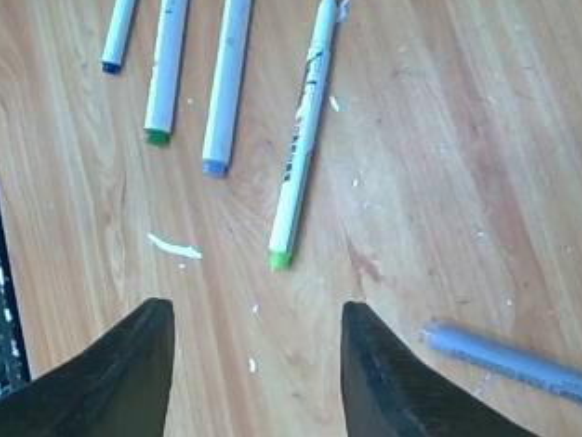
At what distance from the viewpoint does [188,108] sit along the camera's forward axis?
14.30 inches

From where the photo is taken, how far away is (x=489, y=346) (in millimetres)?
281

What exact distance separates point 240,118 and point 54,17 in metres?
0.142

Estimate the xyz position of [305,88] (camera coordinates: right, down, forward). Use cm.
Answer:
(0.7, -5.9, 32.9)

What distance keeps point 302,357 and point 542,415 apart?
104mm

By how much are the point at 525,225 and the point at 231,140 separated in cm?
14.1

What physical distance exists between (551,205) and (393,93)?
0.270 feet

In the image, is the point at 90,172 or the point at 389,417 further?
the point at 90,172

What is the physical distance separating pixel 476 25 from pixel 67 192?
0.229m

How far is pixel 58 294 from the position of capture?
39.1 centimetres

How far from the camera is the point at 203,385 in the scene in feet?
1.135

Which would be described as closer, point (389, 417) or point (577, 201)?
point (389, 417)

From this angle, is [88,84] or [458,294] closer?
[458,294]

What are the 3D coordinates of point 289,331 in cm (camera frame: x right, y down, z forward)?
(-0.1, 5.1, 32.8)

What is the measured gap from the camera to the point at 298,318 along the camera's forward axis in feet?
1.072

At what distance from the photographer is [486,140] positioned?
0.972 ft

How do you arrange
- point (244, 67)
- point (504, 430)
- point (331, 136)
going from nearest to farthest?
point (504, 430) → point (331, 136) → point (244, 67)

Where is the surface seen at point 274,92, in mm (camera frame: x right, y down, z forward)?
(-8, -59, 342)

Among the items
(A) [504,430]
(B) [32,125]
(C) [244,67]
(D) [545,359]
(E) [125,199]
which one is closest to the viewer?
(A) [504,430]

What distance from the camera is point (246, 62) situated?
35.0cm

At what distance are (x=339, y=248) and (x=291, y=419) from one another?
80mm

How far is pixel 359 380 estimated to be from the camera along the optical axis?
113 mm

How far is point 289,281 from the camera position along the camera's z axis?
330mm
